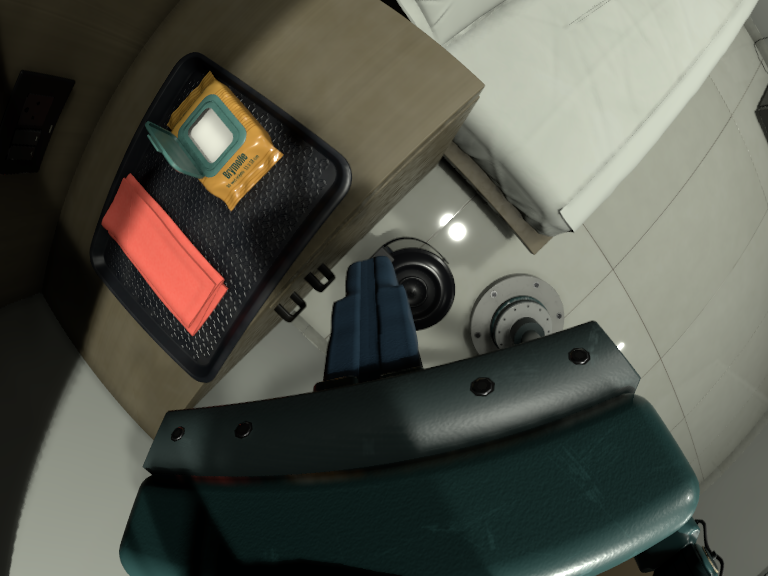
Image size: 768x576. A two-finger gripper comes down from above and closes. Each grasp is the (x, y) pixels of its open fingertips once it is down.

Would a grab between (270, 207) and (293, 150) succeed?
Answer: No

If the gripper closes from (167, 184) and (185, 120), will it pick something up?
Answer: Yes

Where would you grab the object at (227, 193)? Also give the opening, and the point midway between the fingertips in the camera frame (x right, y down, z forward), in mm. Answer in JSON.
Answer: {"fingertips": [[166, 177], [196, 142]], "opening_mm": 50, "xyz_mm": [-196, -123, 258]}

